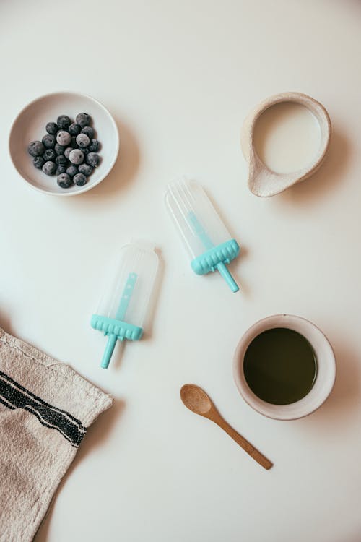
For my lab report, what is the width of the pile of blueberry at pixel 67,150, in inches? 3.0 in
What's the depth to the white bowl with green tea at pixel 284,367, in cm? 72.1 cm
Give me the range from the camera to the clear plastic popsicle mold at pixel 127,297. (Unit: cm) 75.4 cm
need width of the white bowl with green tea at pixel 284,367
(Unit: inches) 4.2 in
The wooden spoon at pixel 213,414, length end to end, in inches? 5.0 in
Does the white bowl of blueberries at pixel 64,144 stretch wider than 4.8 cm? Yes
